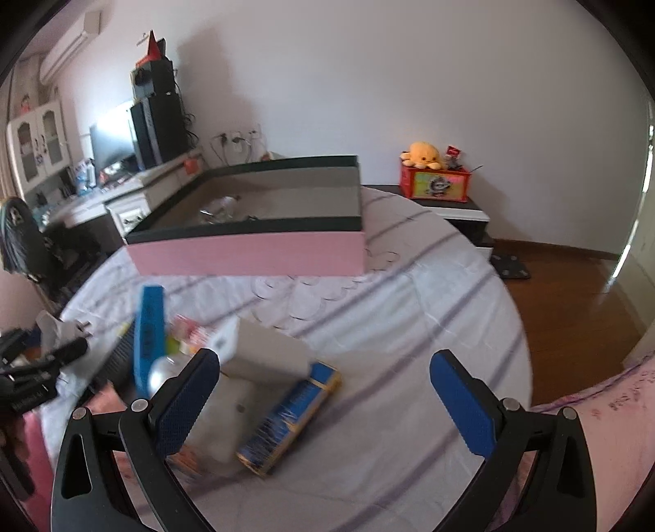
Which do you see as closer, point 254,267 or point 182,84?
point 254,267

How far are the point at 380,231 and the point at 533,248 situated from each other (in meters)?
1.850

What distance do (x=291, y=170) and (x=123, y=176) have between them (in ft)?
4.082

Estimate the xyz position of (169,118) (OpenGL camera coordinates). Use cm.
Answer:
(-76.6, 81.3, -89.3)

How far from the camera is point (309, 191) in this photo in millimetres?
398

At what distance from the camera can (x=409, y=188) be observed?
3.527ft

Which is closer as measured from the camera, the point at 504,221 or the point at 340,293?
the point at 340,293

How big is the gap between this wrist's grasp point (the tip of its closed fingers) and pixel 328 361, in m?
0.038

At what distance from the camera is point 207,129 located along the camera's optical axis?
3.668ft

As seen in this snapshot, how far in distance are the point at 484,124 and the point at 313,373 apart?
1.496 m

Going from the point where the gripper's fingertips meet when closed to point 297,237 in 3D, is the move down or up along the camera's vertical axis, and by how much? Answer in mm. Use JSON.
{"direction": "up", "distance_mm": 73}

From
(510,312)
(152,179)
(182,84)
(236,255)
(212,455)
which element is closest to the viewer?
(212,455)

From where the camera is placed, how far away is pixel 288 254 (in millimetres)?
224

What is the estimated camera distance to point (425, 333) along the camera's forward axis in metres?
0.171

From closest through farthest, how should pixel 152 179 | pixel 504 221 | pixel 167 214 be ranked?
pixel 167 214, pixel 152 179, pixel 504 221

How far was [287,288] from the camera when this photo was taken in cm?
22.4

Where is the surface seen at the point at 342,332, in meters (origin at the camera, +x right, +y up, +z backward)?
(0.014, -0.038, -0.180)

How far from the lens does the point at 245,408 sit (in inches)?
4.71

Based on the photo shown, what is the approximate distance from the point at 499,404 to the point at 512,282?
5.048 ft

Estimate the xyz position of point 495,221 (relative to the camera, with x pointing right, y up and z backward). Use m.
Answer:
(1.114, 0.381, -1.312)

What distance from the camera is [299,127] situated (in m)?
1.112

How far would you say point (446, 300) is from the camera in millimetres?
194

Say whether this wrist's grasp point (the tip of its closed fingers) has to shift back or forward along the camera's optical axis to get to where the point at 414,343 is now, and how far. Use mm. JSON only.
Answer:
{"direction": "forward", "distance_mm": 36}

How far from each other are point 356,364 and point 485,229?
1.145 metres

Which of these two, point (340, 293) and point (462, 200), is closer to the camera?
point (340, 293)

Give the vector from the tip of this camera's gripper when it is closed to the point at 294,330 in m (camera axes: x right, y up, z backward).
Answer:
(-0.022, -0.001, -0.057)

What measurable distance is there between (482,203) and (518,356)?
1480mm
